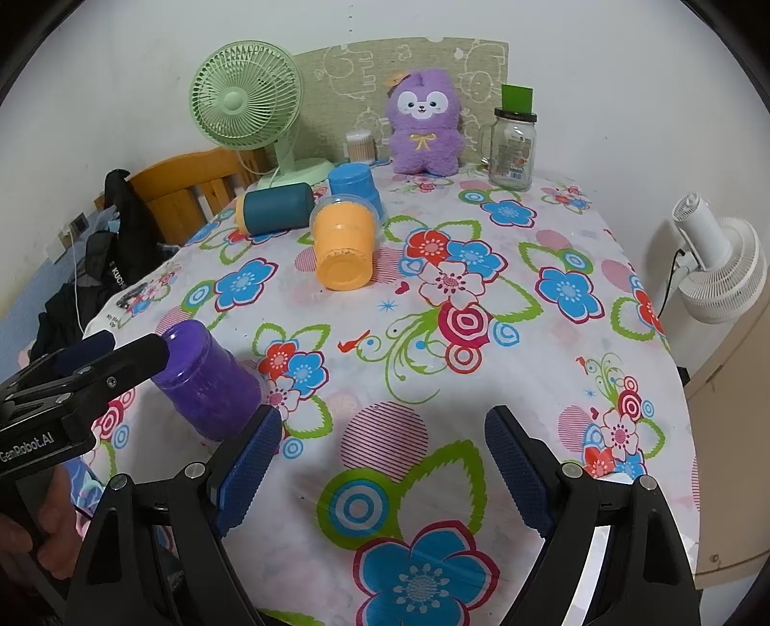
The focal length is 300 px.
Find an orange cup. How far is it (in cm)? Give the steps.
Pixel: (343, 222)
Endpoints: (314, 242), (374, 242)
Size in pixels = 374 − 314 = 60 px
Actual size ≈ 5.8 cm
Depth = focal length × actual size / size in pixels = 300 × 5.8 / 60 = 29.0 cm
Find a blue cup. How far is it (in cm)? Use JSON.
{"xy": [351, 179], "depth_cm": 30.6}
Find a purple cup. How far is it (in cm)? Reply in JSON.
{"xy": [210, 387], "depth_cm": 15.5}
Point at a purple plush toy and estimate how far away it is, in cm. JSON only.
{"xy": [423, 105], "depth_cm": 40.7}
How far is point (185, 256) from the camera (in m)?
0.402
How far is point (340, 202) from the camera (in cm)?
27.9
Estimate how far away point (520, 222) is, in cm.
35.5
